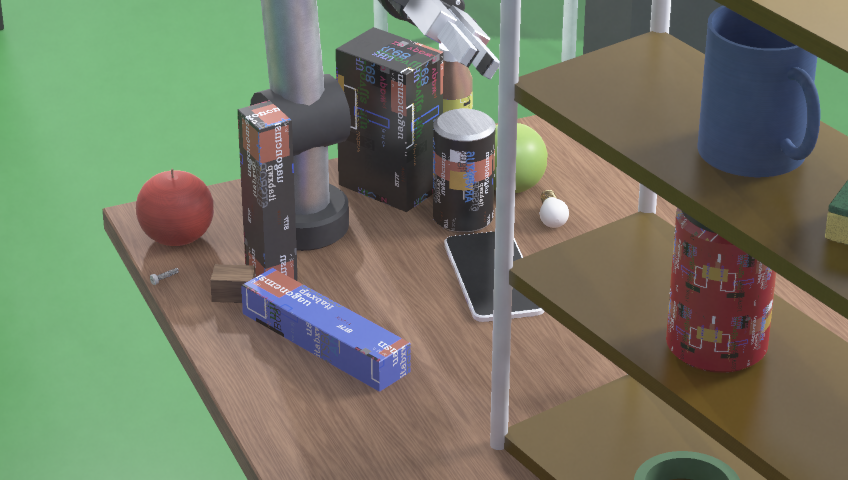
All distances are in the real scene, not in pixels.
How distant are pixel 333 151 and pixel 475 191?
67.64 inches

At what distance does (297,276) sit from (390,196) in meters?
0.176

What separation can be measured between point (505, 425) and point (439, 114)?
0.471 metres

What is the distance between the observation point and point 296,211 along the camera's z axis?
2250 millimetres

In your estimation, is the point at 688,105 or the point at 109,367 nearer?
the point at 688,105

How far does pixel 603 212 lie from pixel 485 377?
334 mm

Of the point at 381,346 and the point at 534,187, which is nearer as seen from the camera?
the point at 381,346

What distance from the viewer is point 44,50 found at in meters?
4.293

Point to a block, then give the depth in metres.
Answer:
[230,282], 2.159 metres

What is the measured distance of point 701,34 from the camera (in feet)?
12.088

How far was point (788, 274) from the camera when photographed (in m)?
1.541

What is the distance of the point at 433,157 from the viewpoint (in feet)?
7.424

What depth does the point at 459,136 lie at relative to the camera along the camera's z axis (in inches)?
87.40

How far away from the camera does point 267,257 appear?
2170 mm

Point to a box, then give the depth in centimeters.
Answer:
(326, 329), 207.0 centimeters

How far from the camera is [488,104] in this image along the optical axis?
4108 millimetres

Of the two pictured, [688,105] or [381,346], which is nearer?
[688,105]

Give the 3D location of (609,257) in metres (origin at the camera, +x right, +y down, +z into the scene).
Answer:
(0.165, 0.016, 1.879)

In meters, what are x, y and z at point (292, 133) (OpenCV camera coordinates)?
(-0.136, -0.110, 2.177)
